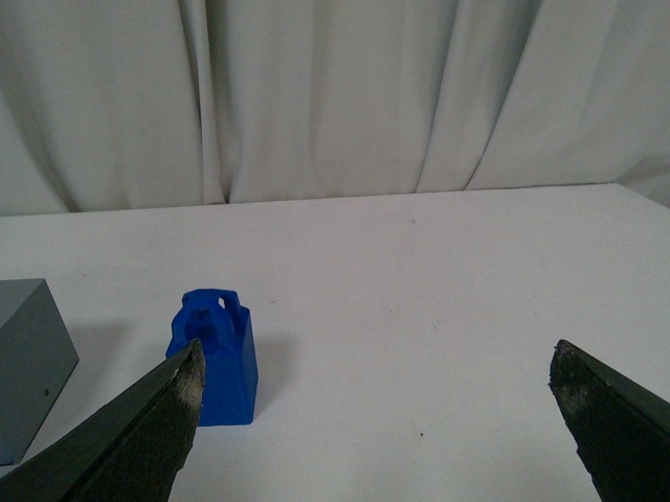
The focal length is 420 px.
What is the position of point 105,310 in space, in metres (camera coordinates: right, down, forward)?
(-0.226, 0.053, 0.407)

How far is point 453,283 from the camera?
452 mm

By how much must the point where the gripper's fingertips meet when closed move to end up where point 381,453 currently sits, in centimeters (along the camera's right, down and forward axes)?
(2.3, 10.8, 17.4)

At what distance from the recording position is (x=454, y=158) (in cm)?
63.5

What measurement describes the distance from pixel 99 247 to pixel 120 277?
9.1cm

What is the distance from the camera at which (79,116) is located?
51.6cm

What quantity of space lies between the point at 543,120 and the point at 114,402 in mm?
676

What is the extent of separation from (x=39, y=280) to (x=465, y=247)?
43.9cm

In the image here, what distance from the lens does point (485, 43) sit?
21.11 inches

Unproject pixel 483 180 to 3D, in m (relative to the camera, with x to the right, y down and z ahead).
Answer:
(0.238, -0.122, 0.669)

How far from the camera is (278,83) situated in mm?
523

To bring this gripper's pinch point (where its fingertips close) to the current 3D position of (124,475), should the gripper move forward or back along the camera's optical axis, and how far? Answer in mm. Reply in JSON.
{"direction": "back", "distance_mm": 33}

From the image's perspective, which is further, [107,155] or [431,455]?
[107,155]

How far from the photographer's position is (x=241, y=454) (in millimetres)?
273

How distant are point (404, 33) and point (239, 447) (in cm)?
49.3

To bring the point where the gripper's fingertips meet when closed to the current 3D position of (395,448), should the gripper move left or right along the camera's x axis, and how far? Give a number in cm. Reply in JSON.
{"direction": "right", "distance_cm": 3.2}

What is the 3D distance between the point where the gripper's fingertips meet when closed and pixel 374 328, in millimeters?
291

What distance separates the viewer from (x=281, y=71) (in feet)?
1.686

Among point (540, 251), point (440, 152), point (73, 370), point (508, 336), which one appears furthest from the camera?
point (440, 152)

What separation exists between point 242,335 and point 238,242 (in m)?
0.278

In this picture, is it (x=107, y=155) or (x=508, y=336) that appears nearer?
(x=508, y=336)

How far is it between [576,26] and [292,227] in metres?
0.446

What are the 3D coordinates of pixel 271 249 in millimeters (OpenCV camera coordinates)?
(-78, -8, 514)

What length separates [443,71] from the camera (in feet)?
1.804

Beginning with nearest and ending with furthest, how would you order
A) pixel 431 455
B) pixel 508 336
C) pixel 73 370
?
1. pixel 431 455
2. pixel 73 370
3. pixel 508 336

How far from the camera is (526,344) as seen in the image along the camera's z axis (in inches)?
14.54

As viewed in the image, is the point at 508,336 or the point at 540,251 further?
the point at 540,251
